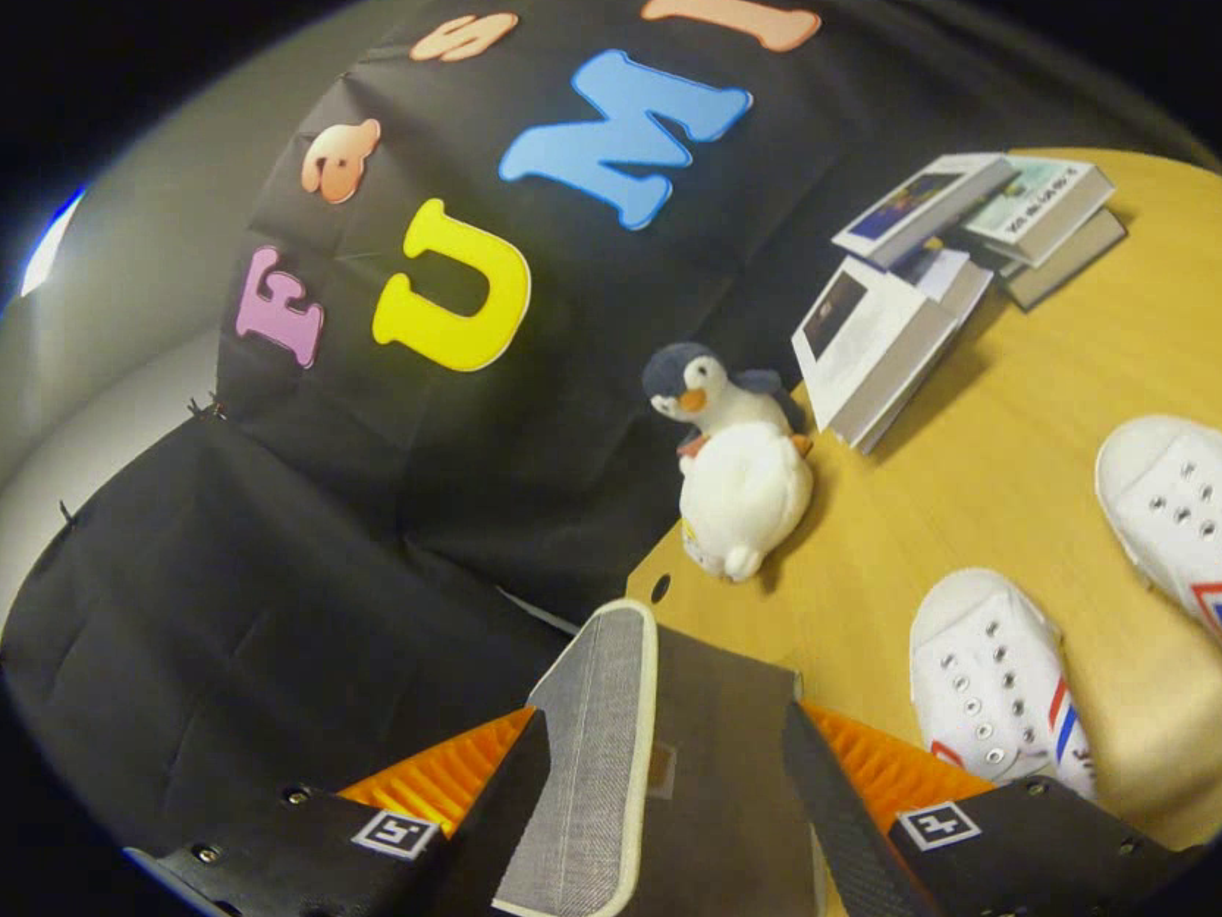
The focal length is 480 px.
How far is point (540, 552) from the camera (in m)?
1.040
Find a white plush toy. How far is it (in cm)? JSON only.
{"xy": [745, 493], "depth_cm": 46.3}
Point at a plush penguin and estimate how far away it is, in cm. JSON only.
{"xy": [706, 398], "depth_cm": 54.0}
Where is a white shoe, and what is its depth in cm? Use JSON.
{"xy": [1007, 655], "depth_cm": 17.0}
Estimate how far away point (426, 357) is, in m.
0.777
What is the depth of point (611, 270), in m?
0.643
